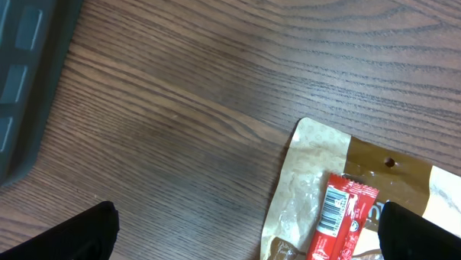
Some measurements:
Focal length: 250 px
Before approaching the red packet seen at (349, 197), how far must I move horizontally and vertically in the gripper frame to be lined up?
It's 73 millimeters to the right and 46 millimeters down in the gripper's frame.

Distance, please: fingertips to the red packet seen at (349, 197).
I'd put it at 107 millimeters.

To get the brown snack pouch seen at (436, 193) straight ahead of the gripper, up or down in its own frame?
It's down.

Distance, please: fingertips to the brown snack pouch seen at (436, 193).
I'd put it at 178 millimeters.

